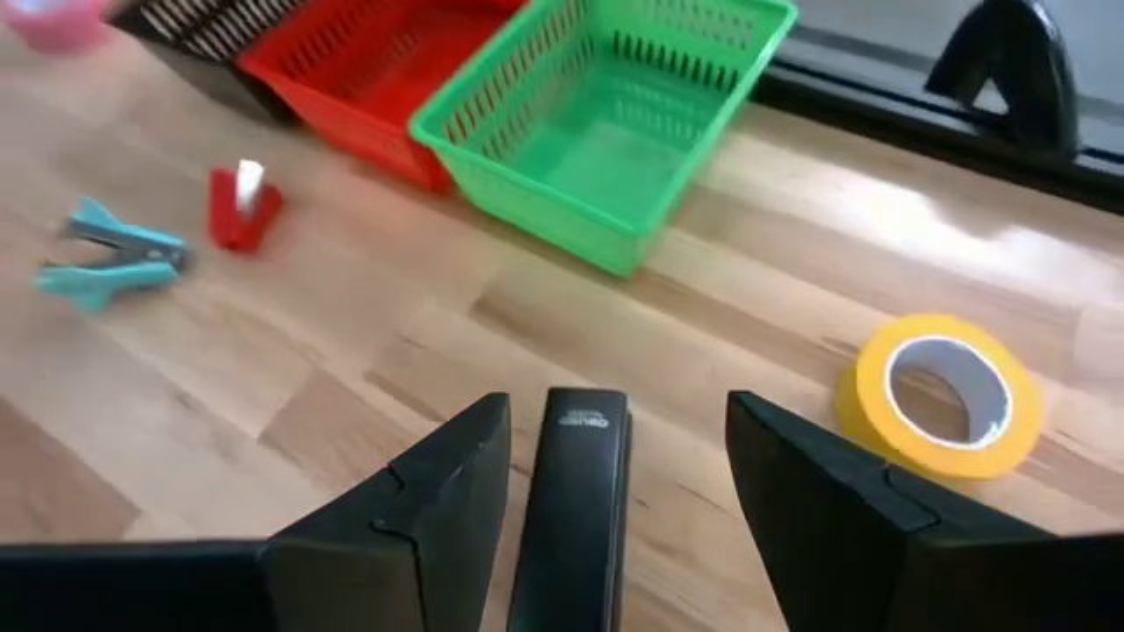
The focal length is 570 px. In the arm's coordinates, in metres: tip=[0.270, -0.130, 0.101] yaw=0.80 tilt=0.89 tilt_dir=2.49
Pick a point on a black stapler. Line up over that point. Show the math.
Black stapler: at (580, 483)
Where the gripper would land: (643, 525)
Gap right in the image ≈ -0.018 m
Gap up in the image ≈ 0.006 m
Image right, in the arm's axes = (cos(yaw), sin(yaw)) = (cos(0.80), sin(0.80)) = (0.697, 0.717)
Image up, in the arm's axes = (-sin(yaw), cos(yaw)) = (-0.717, 0.697)
Move = gap right × image right + gap up × image up = -0.018 × (0.697, 0.717) + 0.006 × (-0.717, 0.697) = (-0.017, -0.009) m
New position = tip + move = (0.270, -0.130) + (-0.017, -0.009) = (0.253, -0.139) m
Length of the move = √((-0.017)² + (-0.009)²) = 0.019 m
Lined up to begin with (within 0.02 m)? 0.019 < 0.02, so yes
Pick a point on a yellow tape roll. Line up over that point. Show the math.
Yellow tape roll: at (942, 395)
Where the gripper would land: (643, 525)
Gap right in the image ≈ 0.119 m
Gap up in the image ≈ 0.047 m
Image right, in the arm's axes = (cos(yaw), sin(yaw)) = (cos(0.80), sin(0.80)) = (0.697, 0.717)
Image up, in the arm's axes = (-sin(yaw), cos(yaw)) = (-0.717, 0.697)
Move = gap right × image right + gap up × image up = 0.119 × (0.697, 0.717) + 0.047 × (-0.717, 0.697) = (0.049, 0.118) m
New position = tip + move = (0.270, -0.130) + (0.049, 0.118) = (0.319, -0.012) m
Length of the move = √(0.049² + 0.118²) = 0.128 m
Lined up to begin with (within 0.02 m)? 0.128 ≥ 0.02, so no
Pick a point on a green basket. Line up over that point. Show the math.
Green basket: at (605, 106)
Where the gripper would land: (643, 525)
Gap right in the image ≈ -0.009 m
Gap up in the image ≈ 0.217 m
Image right, in the arm's axes = (cos(yaw), sin(yaw)) = (cos(0.80), sin(0.80)) = (0.697, 0.717)
Image up, in the arm's axes = (-sin(yaw), cos(yaw)) = (-0.717, 0.697)
Move = gap right × image right + gap up × image up = -0.009 × (0.697, 0.717) + 0.217 × (-0.717, 0.697) = (-0.162, 0.145) m
New position = tip + move = (0.270, -0.130) + (-0.162, 0.145) = (0.108, 0.015) m
Length of the move = √((-0.162)² + 0.145²) = 0.217 m
Lined up to begin with (within 0.02 m)? 0.217 ≥ 0.02, so no
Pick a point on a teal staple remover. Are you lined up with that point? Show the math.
Teal staple remover: at (151, 251)
Where the gripper would land: (643, 525)
Gap right in the image ≈ -0.235 m
Gap up in the image ≈ 0.129 m
Image right, in the arm's axes = (cos(yaw), sin(yaw)) = (cos(0.80), sin(0.80)) = (0.697, 0.717)
Image up, in the arm's axes = (-sin(yaw), cos(yaw)) = (-0.717, 0.697)
Move = gap right × image right + gap up × image up = -0.235 × (0.697, 0.717) + 0.129 × (-0.717, 0.697) = (-0.256, -0.079) m
New position = tip + move = (0.270, -0.130) + (-0.256, -0.079) = (0.014, -0.209) m
Length of the move = √((-0.256)² + (-0.079)²) = 0.268 m
Lined up (within 0.02 m)? 0.268 ≥ 0.02, so no
